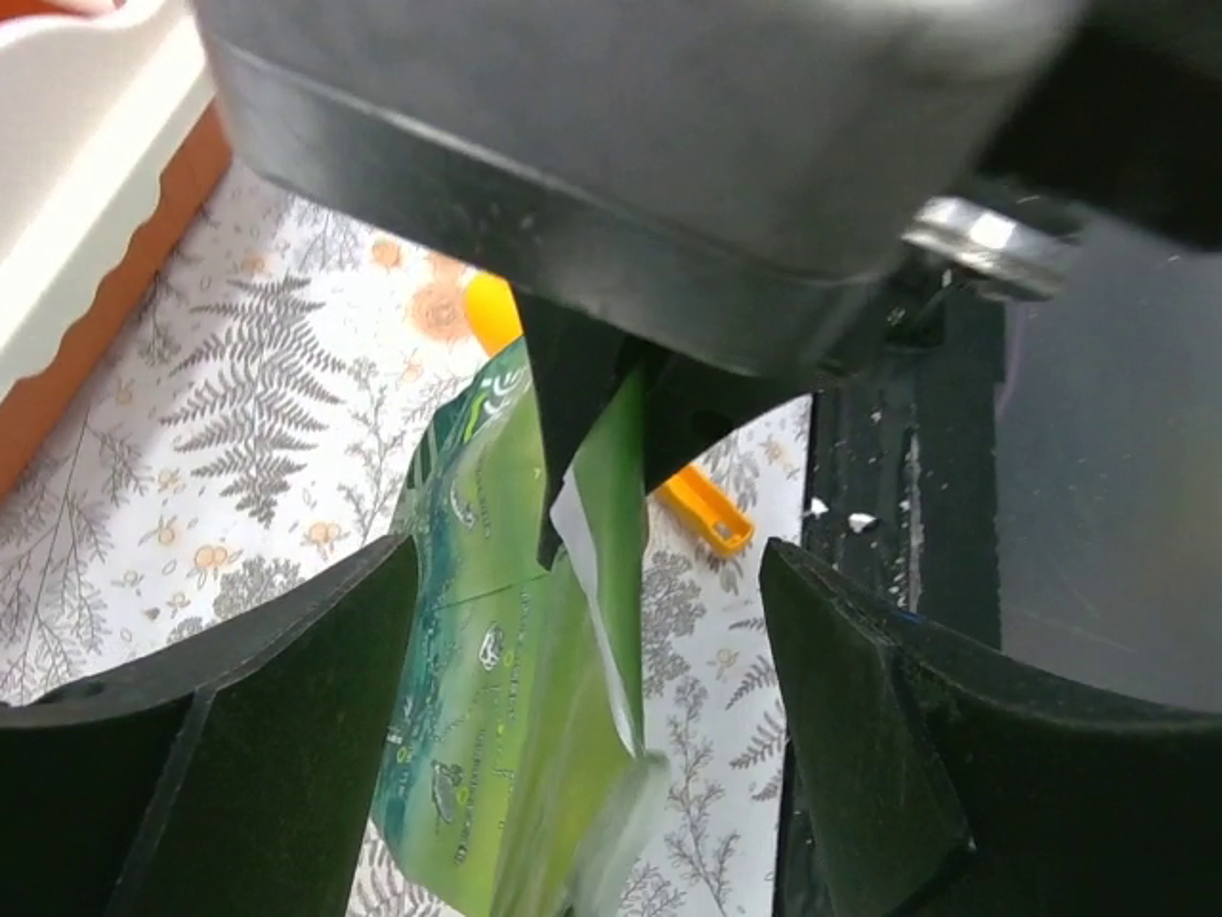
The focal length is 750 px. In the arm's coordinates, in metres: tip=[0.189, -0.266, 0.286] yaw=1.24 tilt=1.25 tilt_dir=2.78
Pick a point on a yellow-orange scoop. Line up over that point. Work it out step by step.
Yellow-orange scoop: at (690, 495)
Going straight down, the gripper lands at: (589, 556)
Error right in the image ~ 0.080 m
Error up in the image ~ 0.102 m
Image right, in the arm's axes = (cos(yaw), sin(yaw)) = (cos(1.24), sin(1.24)) = (0.325, 0.946)
Image up, in the arm's axes = (-sin(yaw), cos(yaw)) = (-0.946, 0.325)
Move = error right * image right + error up * image up = 0.080 * (0.325, 0.946) + 0.102 * (-0.946, 0.325) = (-0.070, 0.109) m
New position = tip + move = (0.189, -0.266) + (-0.070, 0.109) = (0.119, -0.157) m
Distance to move = sqrt((-0.070)**2 + 0.109**2) = 0.130 m
Lined up to begin with (within 0.02 m)? 0.130 >= 0.02, so no
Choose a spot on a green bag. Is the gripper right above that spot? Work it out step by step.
Green bag: at (506, 692)
Going straight down, the gripper lands at: (589, 556)
Error right in the image ~ -0.016 m
Error up in the image ~ -0.019 m
Image right, in the arm's axes = (cos(yaw), sin(yaw)) = (cos(1.24), sin(1.24)) = (0.325, 0.946)
Image up, in the arm's axes = (-sin(yaw), cos(yaw)) = (-0.946, 0.325)
Move = error right * image right + error up * image up = -0.016 * (0.325, 0.946) + (-0.019) * (-0.946, 0.325) = (0.013, -0.021) m
New position = tip + move = (0.189, -0.266) + (0.013, -0.021) = (0.202, -0.287) m
Distance to move = sqrt(0.013**2 + (-0.021)**2) = 0.025 m
Lined up (within 0.02 m)? 0.025 >= 0.02, so no
